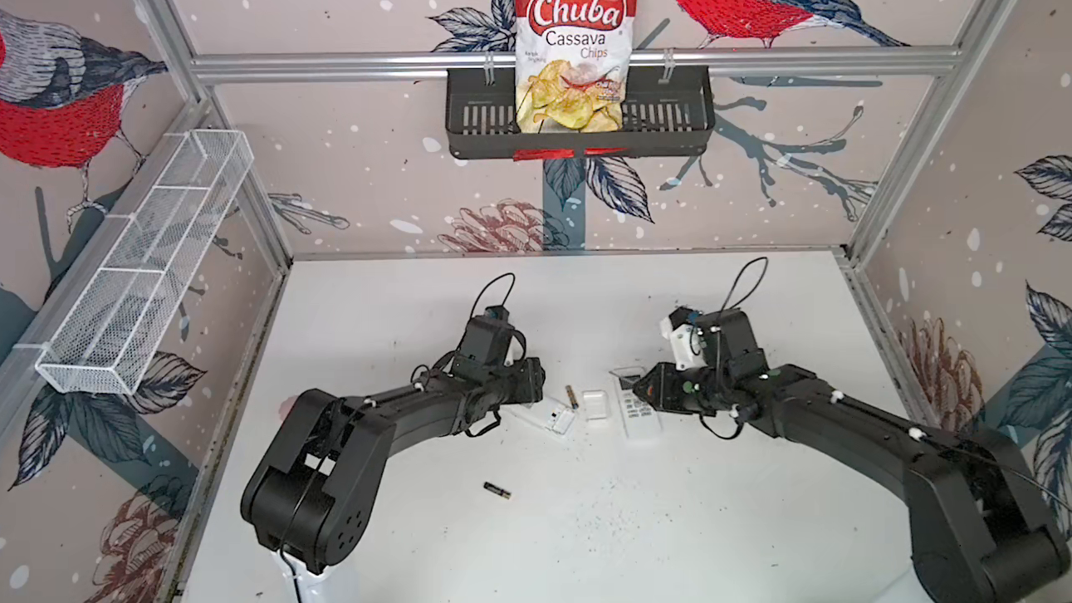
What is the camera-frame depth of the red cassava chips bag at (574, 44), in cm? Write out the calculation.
Edges: (516, 44), (632, 44)
Actual span: about 16.6 cm
Apparent span = 632 - 516 = 116 px
Focal length: about 600 px
Distance = focal length * actual span / apparent span = 600 * 16.6 / 116 = 85.9 cm
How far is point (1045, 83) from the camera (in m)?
0.772
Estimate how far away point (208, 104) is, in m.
0.983
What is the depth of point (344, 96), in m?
1.023
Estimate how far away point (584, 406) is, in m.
1.011
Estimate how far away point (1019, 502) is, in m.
0.469
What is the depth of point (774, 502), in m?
0.894
